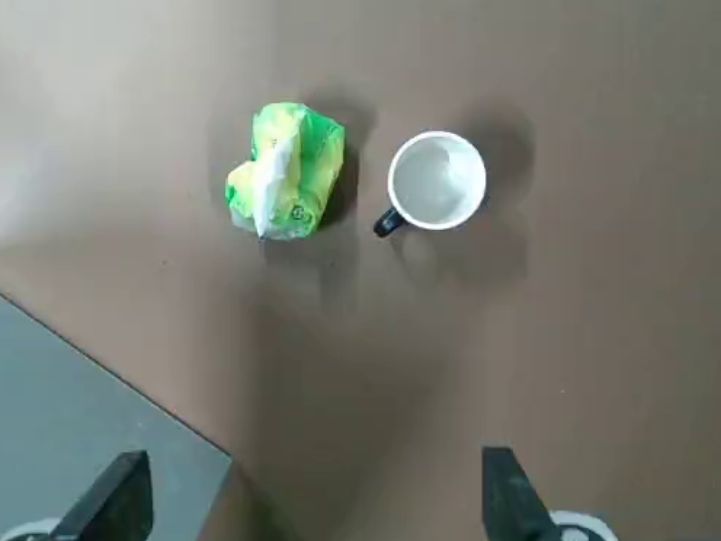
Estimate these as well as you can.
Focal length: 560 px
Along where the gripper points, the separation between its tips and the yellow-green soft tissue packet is 40.5 centimeters.
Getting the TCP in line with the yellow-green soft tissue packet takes 6.5 centimeters to the left and 7.1 centimeters up.
